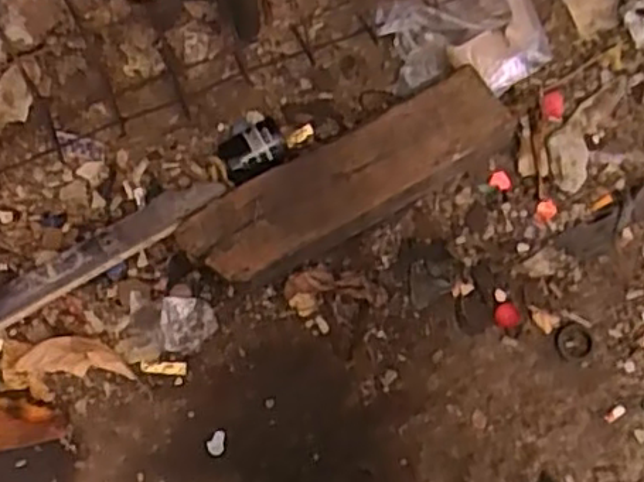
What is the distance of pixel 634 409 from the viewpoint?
109.4 centimetres

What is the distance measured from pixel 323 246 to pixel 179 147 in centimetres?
24.1

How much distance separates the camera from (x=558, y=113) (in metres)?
1.178

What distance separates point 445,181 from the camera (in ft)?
3.770

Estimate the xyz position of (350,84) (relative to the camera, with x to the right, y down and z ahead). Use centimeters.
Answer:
(3.8, -22.2, 117.4)

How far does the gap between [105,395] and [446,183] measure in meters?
0.542

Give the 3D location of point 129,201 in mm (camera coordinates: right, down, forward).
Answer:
(-264, -54, 1113)

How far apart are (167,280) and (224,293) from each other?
0.270 ft

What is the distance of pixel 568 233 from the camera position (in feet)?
3.790

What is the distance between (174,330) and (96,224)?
0.182m

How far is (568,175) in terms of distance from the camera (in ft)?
3.824

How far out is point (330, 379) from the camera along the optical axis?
3.580 feet

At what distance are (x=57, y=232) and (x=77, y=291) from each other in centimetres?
8.4

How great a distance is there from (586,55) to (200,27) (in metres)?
0.539

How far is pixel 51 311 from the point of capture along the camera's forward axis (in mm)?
1073

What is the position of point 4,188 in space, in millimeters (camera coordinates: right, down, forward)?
(-427, -70, 1078)

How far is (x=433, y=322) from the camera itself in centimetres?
111.7

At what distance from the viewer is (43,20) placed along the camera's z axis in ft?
3.222

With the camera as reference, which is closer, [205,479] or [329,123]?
[205,479]
